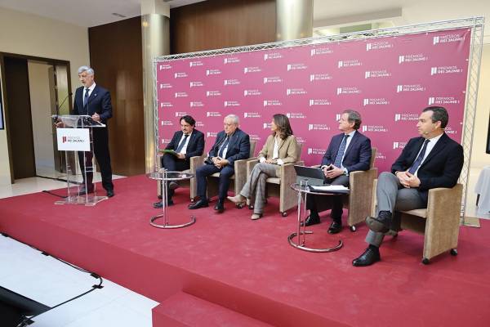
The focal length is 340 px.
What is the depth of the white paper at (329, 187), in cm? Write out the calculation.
Opposite edges: (310, 187), (348, 188)
Physical span ≈ 28.9 cm
Span in pixels = √((348 − 310)² + (188 − 187)²) = 38 px
Distance from the camera = focal length × physical span ÷ span in pixels = 340 × 28.9 ÷ 38 = 258.6 cm
